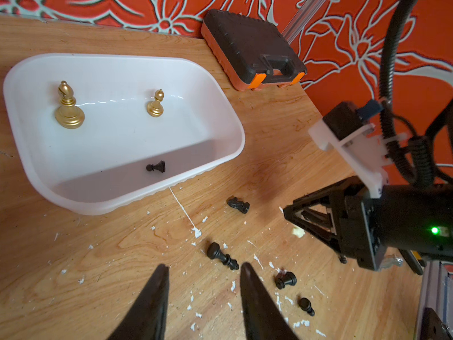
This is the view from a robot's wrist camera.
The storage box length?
0.25 m.
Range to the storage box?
0.28 m.
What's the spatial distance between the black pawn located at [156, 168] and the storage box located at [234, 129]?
0.12 m.
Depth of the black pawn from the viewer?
0.25 m.
